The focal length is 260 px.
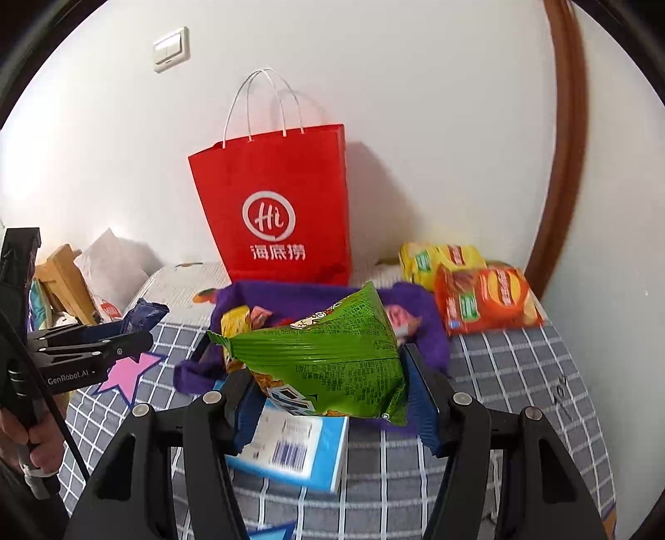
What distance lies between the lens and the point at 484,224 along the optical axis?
0.47 metres

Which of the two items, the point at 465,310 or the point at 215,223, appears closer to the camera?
the point at 465,310

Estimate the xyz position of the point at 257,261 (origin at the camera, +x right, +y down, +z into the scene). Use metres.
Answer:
(-0.136, -0.036, 0.424)

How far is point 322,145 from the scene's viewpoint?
29.3cm

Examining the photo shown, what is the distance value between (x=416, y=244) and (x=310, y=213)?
0.709 feet

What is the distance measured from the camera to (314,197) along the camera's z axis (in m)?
0.34

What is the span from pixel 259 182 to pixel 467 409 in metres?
0.35

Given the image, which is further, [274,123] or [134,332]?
[274,123]

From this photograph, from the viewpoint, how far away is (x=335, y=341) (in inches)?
3.57

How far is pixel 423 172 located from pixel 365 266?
0.720 ft

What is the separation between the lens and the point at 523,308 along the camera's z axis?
1.077 feet

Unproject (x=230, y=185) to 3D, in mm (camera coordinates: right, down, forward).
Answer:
(-155, -141, 332)

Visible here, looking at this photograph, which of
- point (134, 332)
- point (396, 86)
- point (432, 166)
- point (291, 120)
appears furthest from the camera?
point (432, 166)

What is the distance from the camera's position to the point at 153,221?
0.50 metres

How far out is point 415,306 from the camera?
37.1cm

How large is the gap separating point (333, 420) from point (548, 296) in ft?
1.98

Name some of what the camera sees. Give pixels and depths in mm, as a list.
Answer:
- yellow chip bag [437, 258]: 426 mm
- orange chip bag [486, 299]: 343 mm
- green snack bag [328, 353]: 88 mm

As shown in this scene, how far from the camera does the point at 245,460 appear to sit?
7.36 inches
